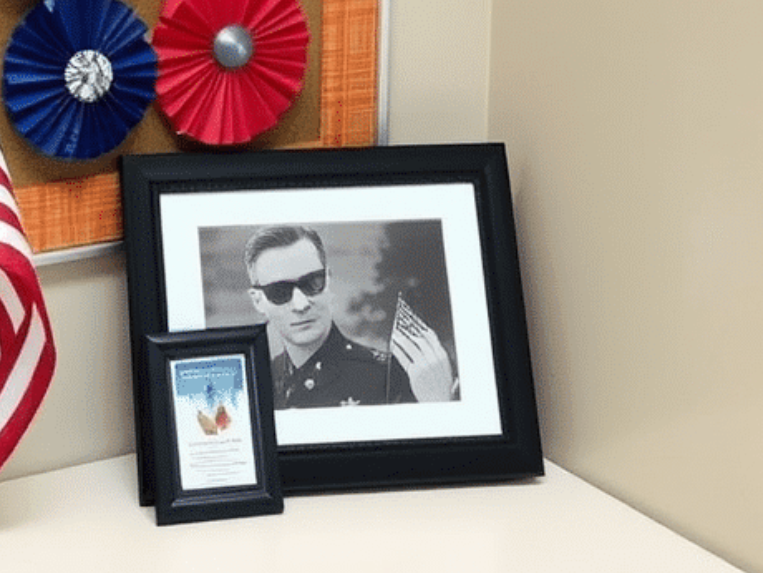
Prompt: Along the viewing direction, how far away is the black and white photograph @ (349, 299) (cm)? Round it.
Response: approx. 203 centimetres

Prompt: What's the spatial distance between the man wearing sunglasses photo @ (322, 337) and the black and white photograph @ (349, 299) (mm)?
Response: approx. 33 millimetres

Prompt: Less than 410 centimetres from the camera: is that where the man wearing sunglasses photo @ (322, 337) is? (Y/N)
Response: Y

